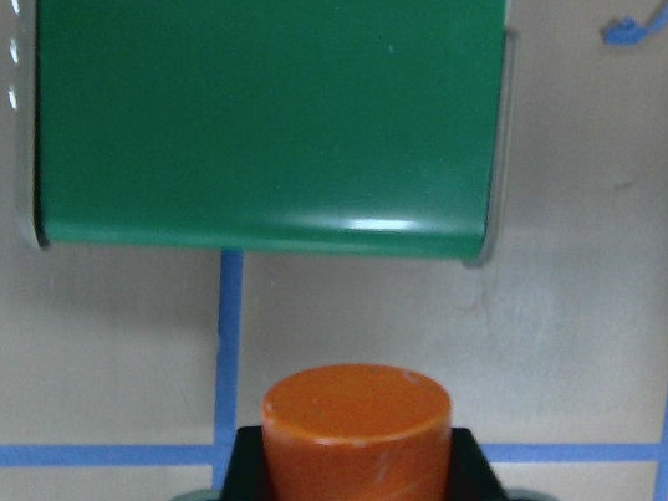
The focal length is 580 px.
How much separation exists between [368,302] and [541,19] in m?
0.158

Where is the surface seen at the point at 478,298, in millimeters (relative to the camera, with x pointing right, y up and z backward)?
(71, -24, -284)

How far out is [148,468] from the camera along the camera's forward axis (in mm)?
259

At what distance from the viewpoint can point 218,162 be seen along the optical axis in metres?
0.191

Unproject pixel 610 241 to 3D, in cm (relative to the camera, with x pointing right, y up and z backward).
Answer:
(14.0, 0.4, -29.7)

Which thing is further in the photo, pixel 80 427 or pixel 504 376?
pixel 504 376

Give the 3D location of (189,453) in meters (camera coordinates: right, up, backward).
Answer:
(-0.066, -0.093, -0.262)

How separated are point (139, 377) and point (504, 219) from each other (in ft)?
0.610

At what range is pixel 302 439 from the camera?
0.125 meters

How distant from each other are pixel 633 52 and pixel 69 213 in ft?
0.886

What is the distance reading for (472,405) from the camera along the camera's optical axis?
0.290m

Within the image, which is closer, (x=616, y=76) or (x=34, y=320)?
(x=34, y=320)

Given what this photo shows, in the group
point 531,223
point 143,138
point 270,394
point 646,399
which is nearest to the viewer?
point 270,394

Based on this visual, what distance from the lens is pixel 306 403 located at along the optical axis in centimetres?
13.8

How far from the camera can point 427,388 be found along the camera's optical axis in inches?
5.79

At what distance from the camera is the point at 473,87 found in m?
0.203

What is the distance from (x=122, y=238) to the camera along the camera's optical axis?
189 millimetres

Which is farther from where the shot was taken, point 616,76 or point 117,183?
point 616,76

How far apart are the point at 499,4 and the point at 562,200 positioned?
12.0 centimetres

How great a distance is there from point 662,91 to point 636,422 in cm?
17.3

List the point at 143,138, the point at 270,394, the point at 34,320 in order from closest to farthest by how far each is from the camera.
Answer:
the point at 270,394 → the point at 143,138 → the point at 34,320

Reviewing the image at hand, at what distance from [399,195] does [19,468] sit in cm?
20.1

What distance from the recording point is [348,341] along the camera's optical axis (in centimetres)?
27.2
